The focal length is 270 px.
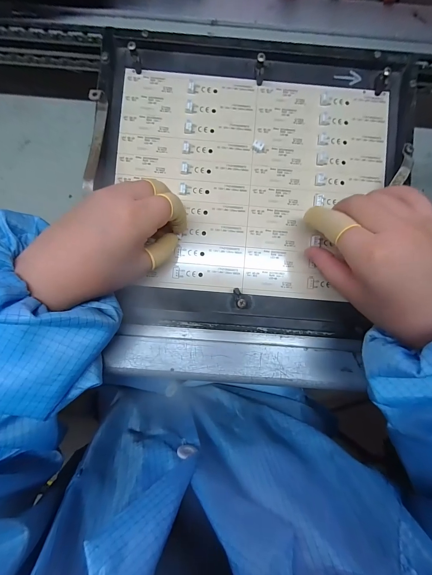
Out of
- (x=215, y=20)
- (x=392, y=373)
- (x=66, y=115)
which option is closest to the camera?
(x=392, y=373)

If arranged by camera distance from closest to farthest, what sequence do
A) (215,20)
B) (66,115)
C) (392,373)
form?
(392,373) → (215,20) → (66,115)

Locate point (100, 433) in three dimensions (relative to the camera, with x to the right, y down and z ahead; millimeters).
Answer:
(-130, 164, 300)

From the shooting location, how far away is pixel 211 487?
214 mm

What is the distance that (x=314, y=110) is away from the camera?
0.26 meters

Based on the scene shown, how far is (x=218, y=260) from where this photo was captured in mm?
258

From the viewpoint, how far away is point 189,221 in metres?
0.26

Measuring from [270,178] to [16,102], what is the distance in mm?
365

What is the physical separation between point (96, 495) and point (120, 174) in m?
0.29

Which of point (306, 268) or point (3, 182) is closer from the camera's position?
point (306, 268)

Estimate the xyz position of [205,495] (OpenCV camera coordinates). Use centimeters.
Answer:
(-0.8, 16.3, 20.8)

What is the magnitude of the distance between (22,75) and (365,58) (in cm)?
37.5

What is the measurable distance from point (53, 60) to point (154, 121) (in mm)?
156

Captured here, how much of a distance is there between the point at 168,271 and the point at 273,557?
8.72 inches

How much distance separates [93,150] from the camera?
0.791 feet

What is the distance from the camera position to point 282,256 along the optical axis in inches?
10.19

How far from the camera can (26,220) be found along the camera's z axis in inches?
8.21

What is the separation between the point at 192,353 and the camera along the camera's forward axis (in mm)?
246

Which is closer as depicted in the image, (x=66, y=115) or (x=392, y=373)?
(x=392, y=373)

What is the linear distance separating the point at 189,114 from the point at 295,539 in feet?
1.16

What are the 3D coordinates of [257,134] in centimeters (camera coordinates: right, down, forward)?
(4.0, -15.0, 25.9)

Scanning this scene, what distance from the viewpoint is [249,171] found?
0.26m

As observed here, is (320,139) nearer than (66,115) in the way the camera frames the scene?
Yes
